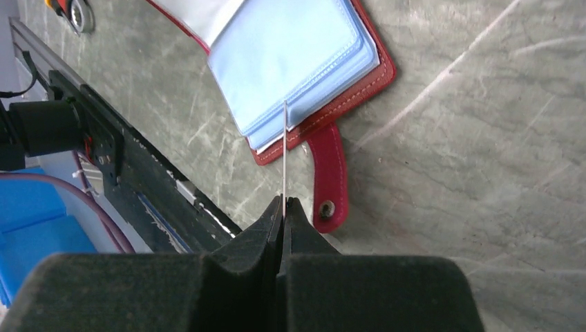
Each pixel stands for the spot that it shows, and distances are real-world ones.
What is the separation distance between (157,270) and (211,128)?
205mm

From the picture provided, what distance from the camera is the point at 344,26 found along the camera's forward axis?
0.13 metres

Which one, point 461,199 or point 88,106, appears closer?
point 461,199

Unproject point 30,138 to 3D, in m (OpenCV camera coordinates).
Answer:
(-0.293, -0.028, 0.325)

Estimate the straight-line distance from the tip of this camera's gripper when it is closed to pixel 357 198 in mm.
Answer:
39

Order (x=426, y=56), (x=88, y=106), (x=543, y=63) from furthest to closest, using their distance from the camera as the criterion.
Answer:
(x=88, y=106) > (x=426, y=56) > (x=543, y=63)

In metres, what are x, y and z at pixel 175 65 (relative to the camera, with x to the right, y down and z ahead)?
(-0.097, -0.078, 0.236)

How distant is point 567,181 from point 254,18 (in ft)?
0.51

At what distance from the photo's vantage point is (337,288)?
3.1cm

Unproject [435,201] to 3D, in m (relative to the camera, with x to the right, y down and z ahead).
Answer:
(0.062, 0.017, 0.134)

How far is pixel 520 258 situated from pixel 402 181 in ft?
0.18

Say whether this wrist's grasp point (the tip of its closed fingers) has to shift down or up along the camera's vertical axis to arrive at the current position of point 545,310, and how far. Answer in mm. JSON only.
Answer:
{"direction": "down", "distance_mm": 39}

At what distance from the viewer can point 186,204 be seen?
0.27m

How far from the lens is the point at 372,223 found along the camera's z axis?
15.7cm

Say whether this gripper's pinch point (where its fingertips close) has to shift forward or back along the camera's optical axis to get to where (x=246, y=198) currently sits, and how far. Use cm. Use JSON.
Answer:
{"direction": "forward", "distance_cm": 7.0}

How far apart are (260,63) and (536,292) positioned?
163mm

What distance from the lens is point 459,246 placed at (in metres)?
0.13

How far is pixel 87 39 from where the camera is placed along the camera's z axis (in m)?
0.33

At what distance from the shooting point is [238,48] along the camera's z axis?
17.1 centimetres

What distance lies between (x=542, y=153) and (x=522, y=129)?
11 mm

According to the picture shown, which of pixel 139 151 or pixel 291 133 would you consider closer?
pixel 291 133

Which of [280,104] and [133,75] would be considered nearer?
[280,104]

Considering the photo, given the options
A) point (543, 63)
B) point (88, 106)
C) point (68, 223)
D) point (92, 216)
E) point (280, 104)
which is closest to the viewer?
point (543, 63)

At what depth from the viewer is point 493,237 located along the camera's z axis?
4.83 inches

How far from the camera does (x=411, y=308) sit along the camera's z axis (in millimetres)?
29

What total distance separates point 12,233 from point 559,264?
26.27 inches

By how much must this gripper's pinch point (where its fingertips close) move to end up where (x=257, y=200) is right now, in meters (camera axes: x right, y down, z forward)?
(-0.023, 0.007, 0.063)
